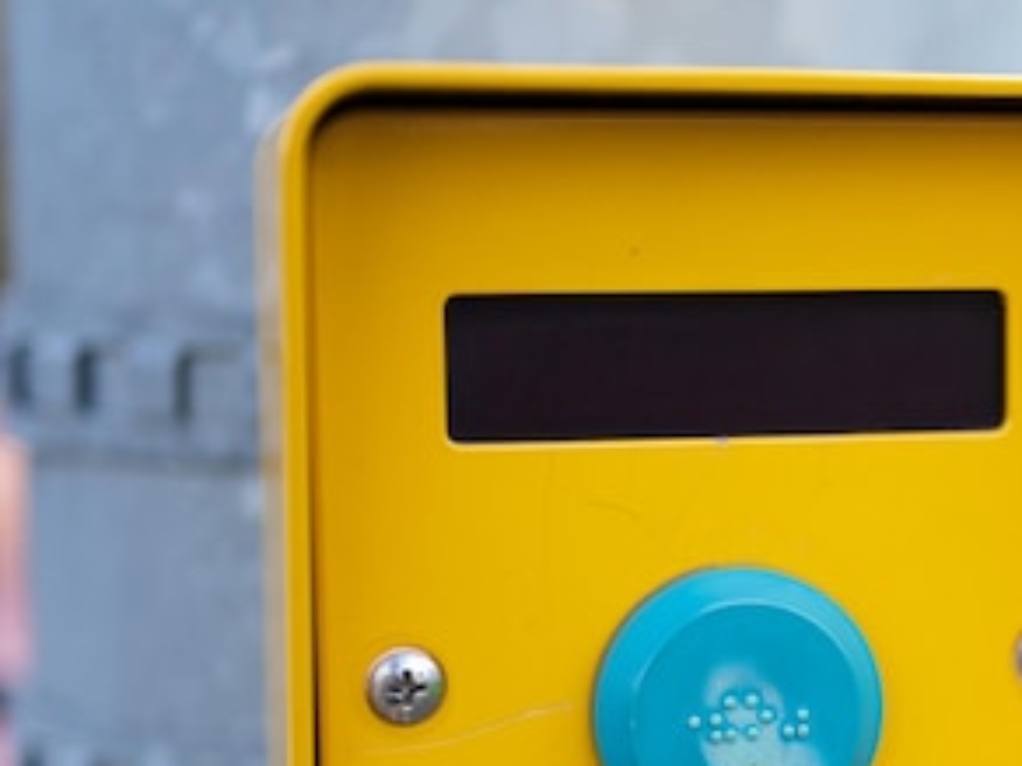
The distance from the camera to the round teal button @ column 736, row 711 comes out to 79.4 centimetres.
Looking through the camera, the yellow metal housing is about 80.2 centimetres away.
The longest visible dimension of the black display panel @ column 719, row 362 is 9.6 centimetres.
